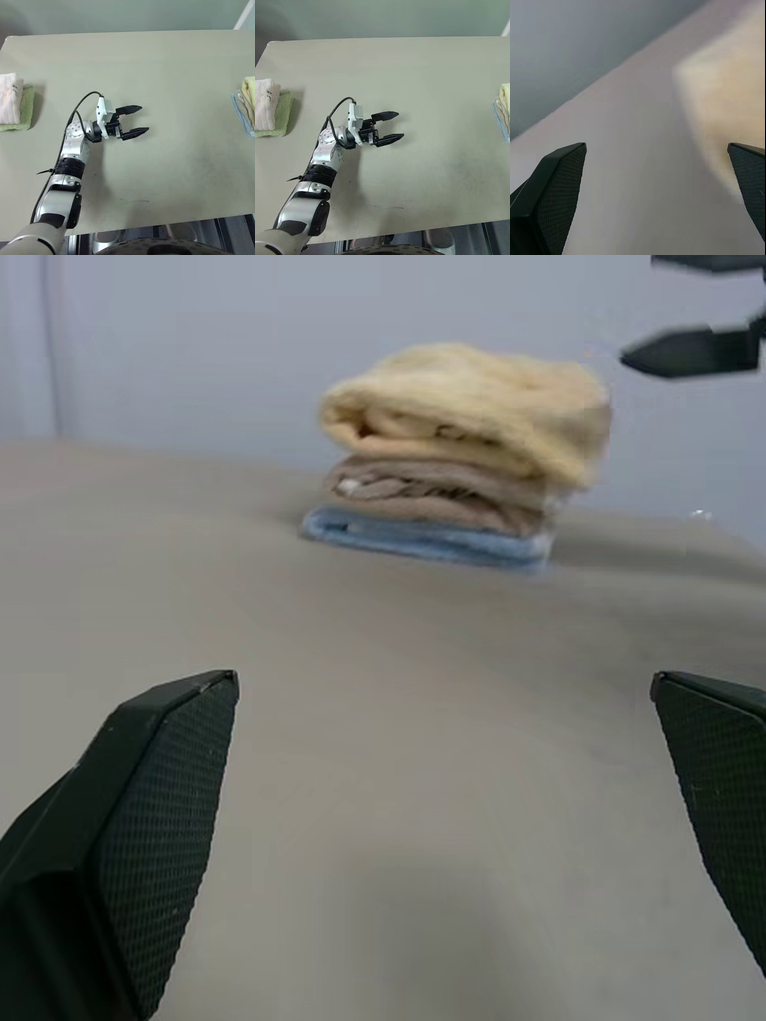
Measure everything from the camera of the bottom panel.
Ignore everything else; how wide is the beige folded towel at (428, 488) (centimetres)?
3.6 cm
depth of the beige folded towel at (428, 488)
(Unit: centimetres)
39.3 cm
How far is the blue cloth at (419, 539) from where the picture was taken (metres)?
0.410 m
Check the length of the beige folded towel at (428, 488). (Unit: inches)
5.6 in
